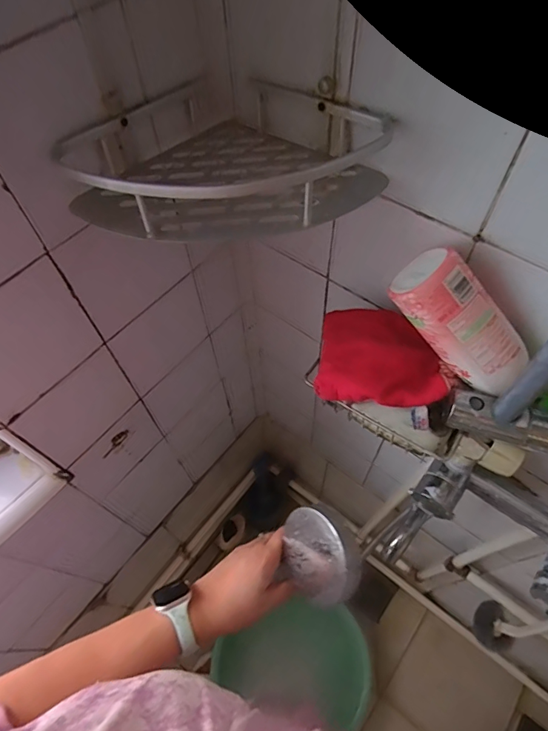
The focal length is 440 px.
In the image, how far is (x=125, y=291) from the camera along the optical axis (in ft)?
1.730

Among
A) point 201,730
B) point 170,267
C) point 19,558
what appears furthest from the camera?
point 19,558

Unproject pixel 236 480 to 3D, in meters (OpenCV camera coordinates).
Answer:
(-0.116, 0.350, 1.340)

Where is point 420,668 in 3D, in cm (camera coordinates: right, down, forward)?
(43.1, 89.3, 129.3)

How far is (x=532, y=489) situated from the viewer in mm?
619

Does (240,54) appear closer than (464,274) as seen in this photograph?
No

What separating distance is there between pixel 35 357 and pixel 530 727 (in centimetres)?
157.1

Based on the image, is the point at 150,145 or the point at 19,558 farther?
the point at 19,558

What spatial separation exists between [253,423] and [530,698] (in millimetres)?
1097

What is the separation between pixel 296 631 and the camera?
1.230 meters

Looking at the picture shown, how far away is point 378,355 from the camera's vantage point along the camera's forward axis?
0.450 m

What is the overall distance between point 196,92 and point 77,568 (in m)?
0.822

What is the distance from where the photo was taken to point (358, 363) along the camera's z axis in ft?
1.478

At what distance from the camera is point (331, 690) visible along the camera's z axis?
1.178 meters

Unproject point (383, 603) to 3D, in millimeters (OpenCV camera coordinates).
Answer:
(344, 749, 1382)

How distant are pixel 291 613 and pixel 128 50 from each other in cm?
131.4

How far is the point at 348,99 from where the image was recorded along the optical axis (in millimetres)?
386

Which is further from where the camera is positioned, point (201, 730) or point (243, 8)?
point (243, 8)

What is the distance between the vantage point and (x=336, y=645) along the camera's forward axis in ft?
3.968

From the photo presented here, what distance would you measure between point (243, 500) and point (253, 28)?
1178mm

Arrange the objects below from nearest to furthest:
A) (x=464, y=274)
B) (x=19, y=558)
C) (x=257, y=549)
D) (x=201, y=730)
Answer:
(x=201, y=730), (x=464, y=274), (x=257, y=549), (x=19, y=558)

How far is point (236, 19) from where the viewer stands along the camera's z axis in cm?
41.0

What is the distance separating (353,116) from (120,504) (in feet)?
2.459
